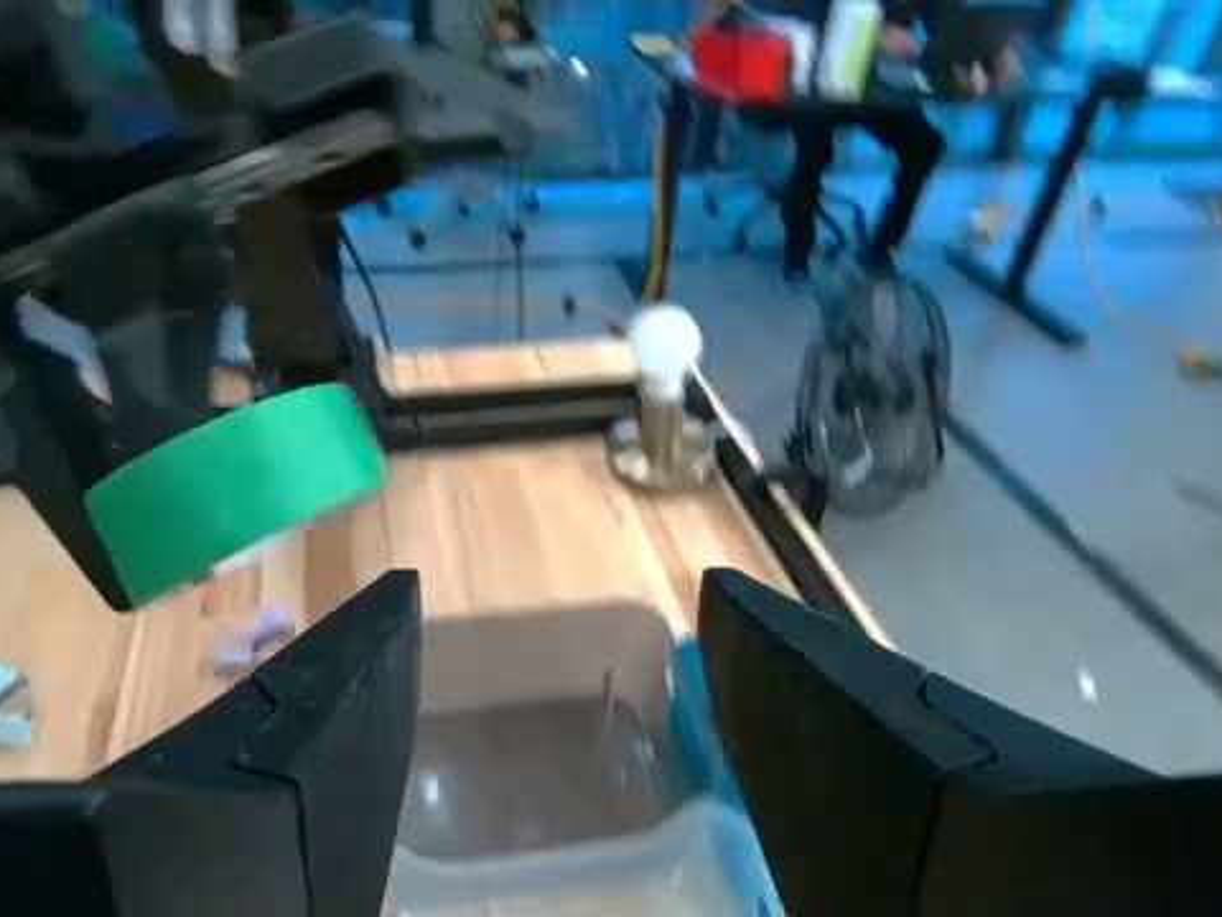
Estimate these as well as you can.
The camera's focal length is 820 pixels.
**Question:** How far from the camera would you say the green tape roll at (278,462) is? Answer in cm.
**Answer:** roughly 16.5 centimeters

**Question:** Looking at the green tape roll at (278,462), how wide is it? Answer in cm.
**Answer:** roughly 2.5 centimeters

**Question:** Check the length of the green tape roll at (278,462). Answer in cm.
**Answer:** roughly 6.0 centimeters

